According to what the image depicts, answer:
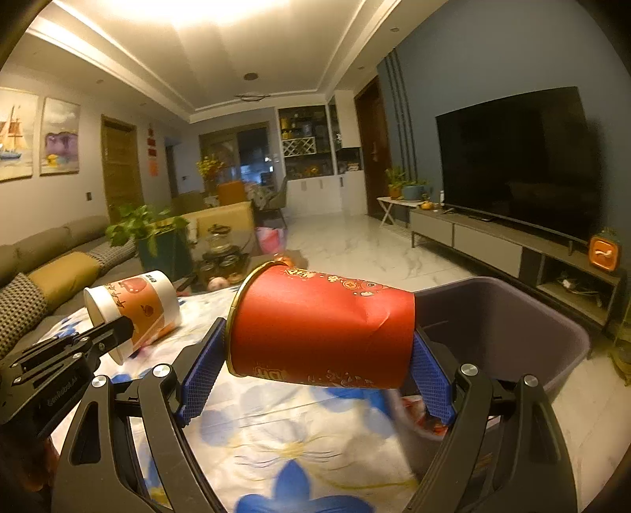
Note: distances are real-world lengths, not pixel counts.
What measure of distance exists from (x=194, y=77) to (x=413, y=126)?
3138 millimetres

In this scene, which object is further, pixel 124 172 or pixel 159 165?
pixel 159 165

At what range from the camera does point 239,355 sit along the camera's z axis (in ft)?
0.321

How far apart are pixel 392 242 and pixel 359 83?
297.4 centimetres

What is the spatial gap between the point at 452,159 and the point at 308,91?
370.1cm

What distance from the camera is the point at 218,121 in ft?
13.870

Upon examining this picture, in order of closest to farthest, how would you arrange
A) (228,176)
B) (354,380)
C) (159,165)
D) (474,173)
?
(354,380) → (474,173) → (159,165) → (228,176)

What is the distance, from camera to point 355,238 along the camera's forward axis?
292.2cm

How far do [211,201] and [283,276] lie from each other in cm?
348.0

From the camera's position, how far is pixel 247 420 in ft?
0.588

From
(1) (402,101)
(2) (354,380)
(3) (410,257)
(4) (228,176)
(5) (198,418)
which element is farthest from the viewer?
(4) (228,176)

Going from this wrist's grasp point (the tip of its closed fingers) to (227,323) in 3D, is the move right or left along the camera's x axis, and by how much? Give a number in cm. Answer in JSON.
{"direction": "left", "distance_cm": 3.9}

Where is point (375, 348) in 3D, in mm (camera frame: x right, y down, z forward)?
(24, 35, 91)

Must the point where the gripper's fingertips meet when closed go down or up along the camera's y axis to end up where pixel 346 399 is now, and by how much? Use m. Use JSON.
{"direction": "down", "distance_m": 0.098}

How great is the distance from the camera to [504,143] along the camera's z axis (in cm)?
110.3

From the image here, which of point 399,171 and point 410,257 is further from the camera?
point 399,171

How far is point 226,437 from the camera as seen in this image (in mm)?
162

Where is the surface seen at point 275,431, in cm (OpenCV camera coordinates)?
(-3.5, 14.8, 16.9)

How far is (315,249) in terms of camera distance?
2710mm

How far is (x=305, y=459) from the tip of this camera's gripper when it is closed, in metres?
0.123

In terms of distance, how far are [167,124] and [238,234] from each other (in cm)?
366.9

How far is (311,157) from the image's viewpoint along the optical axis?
4.721 metres

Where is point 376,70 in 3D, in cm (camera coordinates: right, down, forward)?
(90.3, -280.3, 273.4)

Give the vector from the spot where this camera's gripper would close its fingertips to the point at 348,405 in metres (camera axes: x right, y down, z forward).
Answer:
(0.030, 0.102, 0.070)

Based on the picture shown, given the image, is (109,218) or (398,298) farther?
(109,218)

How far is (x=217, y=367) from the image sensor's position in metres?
0.091

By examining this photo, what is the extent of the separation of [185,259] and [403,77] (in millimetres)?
3021
